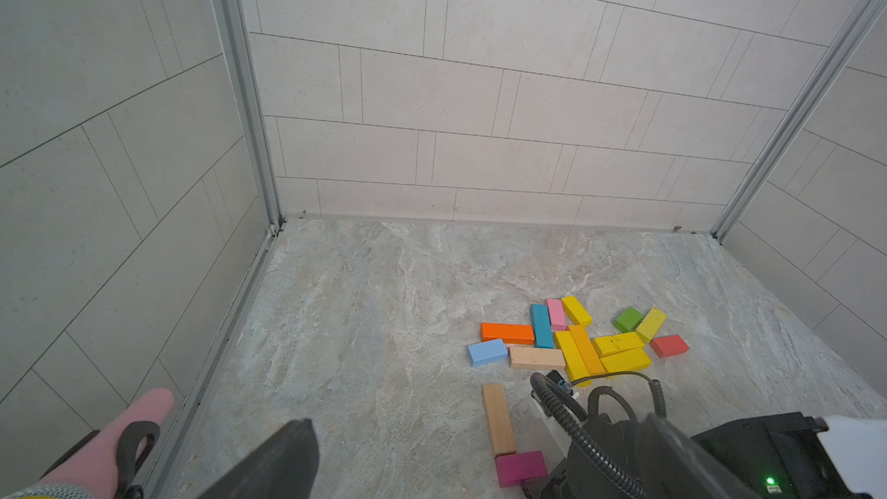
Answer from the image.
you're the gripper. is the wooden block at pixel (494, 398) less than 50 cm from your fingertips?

Yes

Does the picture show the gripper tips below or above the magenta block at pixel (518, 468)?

Above

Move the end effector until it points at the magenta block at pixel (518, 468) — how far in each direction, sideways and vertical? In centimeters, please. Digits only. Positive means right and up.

(4.8, -33.4)

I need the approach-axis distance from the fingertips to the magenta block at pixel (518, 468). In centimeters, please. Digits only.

19.1

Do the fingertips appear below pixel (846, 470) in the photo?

No

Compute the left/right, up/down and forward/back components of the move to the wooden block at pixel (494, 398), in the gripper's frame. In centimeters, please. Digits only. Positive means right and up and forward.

(2.2, -31.5, 26.8)

